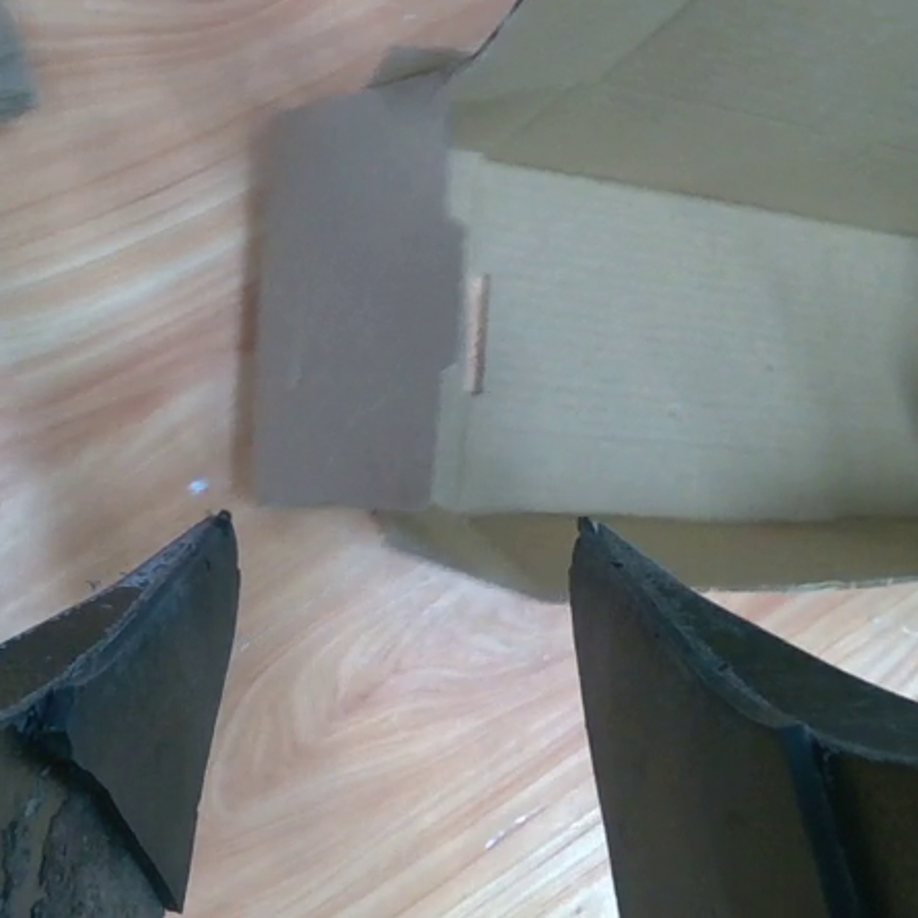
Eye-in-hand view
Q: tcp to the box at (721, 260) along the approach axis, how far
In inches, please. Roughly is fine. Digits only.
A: 4
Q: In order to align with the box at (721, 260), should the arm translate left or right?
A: right
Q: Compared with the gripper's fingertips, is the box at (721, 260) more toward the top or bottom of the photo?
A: top
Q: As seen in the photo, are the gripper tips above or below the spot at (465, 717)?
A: above
